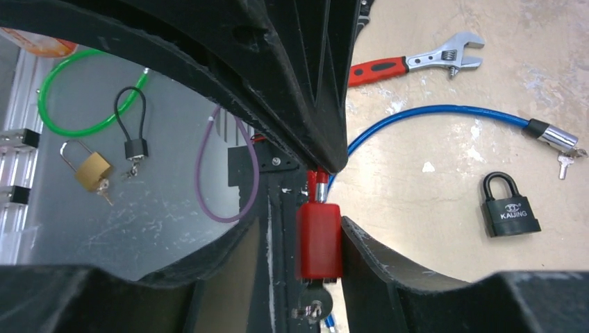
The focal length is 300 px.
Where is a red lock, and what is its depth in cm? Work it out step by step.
Pixel: (318, 250)
Edges: (318, 169), (320, 279)
Apparent size = √((320 − 318)² + (279 − 169)²) = 110 px
Actual size ≈ 4.5 cm
Distance = focal length × actual size ÷ apparent size = 300 × 4.5 ÷ 110 = 12.3 cm
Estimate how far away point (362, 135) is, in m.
0.470
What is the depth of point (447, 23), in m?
0.507
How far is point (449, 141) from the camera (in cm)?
45.5
